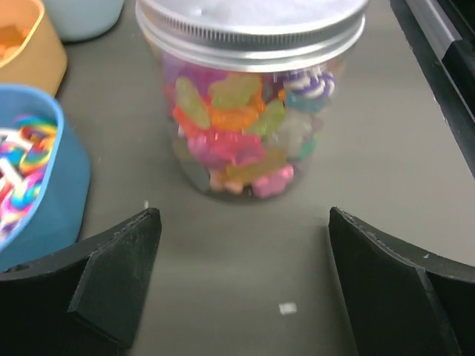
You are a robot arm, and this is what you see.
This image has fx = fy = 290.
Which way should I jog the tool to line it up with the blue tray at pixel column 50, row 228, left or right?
Left

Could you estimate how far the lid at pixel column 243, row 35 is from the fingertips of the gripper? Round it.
9 centimeters

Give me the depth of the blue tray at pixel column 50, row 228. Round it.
12 centimeters

